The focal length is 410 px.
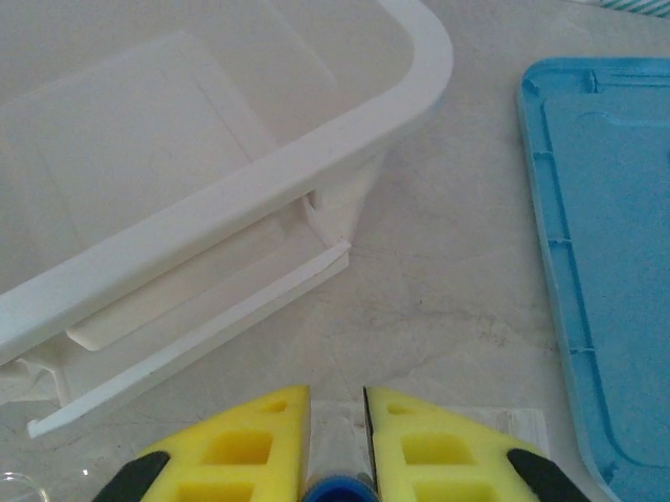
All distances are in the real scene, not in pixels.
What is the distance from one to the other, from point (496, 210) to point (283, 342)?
18.2cm

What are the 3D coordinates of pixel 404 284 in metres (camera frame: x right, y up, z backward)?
(0.051, -0.022, -0.282)

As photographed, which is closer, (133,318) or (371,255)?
(133,318)

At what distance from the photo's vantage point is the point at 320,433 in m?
0.245

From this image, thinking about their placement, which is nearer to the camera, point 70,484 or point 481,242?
point 70,484

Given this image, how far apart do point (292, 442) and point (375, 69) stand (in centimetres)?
14.3

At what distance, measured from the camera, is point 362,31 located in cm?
16.0

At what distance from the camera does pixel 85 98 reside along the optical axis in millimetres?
344

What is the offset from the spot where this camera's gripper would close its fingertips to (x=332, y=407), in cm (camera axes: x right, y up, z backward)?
(0.0, -6.0, -15.9)

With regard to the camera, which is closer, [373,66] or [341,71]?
[373,66]

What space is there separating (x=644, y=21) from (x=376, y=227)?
0.337 metres

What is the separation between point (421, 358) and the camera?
0.263 metres

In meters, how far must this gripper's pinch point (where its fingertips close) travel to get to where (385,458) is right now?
0.032

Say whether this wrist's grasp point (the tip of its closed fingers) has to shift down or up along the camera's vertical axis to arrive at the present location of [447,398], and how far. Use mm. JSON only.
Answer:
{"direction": "down", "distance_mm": 55}

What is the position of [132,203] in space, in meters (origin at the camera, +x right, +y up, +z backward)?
(-0.148, 0.037, -0.306)

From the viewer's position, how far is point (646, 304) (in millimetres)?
269

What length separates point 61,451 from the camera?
24.2 centimetres

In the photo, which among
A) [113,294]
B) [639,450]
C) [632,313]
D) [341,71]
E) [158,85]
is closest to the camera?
[113,294]

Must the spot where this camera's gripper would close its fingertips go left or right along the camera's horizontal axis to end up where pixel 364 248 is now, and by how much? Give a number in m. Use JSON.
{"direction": "right", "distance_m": 0.023}

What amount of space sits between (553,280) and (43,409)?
33.4 centimetres

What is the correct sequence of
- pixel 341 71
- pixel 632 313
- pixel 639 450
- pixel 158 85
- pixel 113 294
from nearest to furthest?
pixel 113 294 → pixel 341 71 → pixel 639 450 → pixel 632 313 → pixel 158 85

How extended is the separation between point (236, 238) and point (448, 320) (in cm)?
18.9

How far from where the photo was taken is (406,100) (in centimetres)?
12.5

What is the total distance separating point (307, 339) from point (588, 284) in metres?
0.192

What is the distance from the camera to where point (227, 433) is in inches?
2.74

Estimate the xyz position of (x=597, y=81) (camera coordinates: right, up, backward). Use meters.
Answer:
(0.226, 0.145, -0.344)

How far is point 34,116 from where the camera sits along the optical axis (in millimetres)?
337
